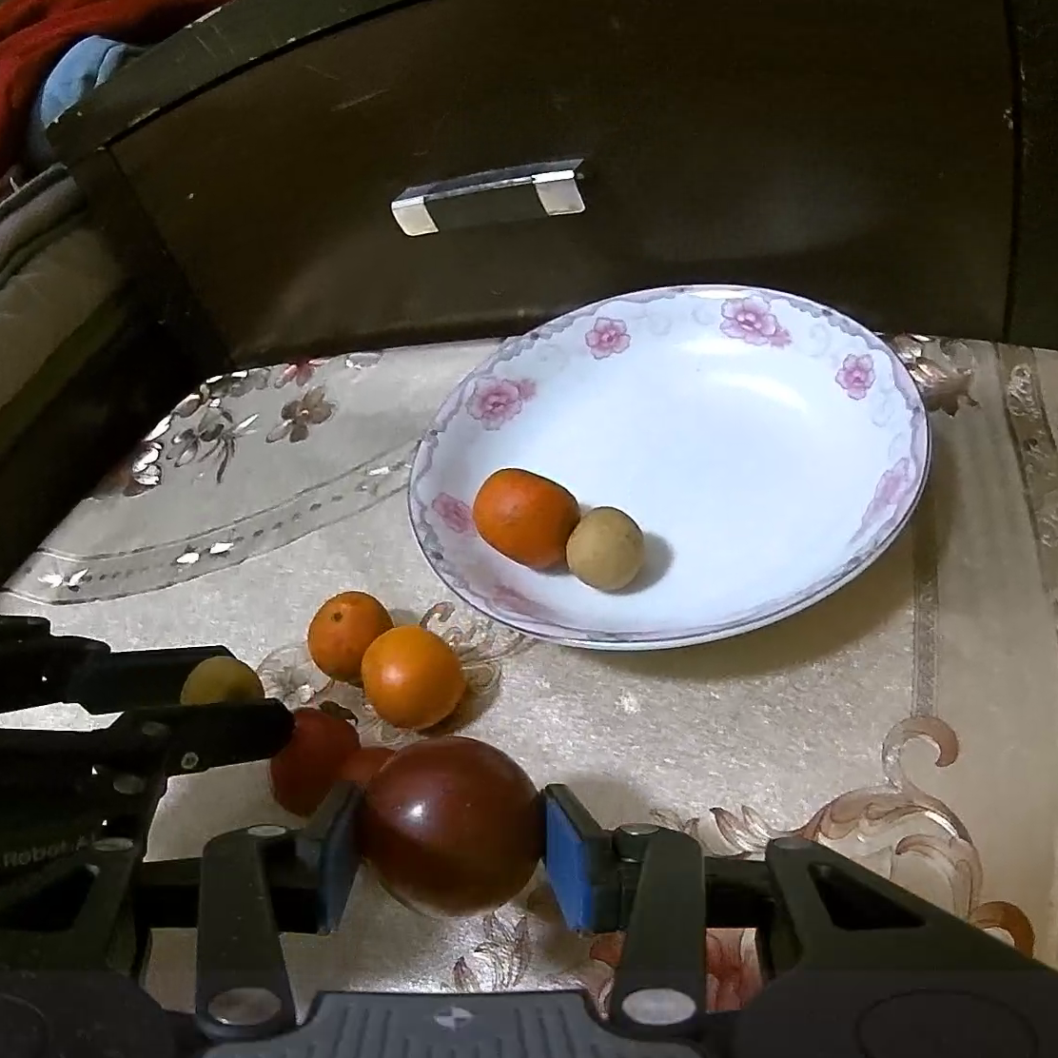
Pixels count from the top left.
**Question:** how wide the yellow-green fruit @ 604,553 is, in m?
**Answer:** 0.024 meters

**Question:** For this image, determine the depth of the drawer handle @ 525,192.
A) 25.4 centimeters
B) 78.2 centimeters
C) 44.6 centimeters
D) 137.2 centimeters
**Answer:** A)

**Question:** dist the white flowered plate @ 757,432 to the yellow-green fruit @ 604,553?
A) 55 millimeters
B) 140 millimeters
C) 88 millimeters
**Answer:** C)

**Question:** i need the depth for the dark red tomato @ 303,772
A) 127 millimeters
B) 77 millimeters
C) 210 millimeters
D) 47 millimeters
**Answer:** C)

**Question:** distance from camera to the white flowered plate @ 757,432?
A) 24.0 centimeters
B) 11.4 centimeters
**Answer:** A)

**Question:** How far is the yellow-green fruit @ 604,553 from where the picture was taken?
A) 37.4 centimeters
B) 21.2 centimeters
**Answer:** B)

